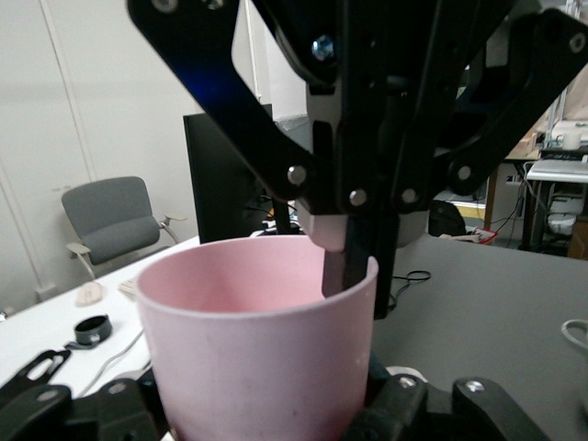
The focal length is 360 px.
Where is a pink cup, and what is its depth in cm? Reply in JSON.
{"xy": [260, 358], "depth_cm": 8.3}
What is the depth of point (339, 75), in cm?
9.1
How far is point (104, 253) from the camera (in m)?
1.912
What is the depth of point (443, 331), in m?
0.717
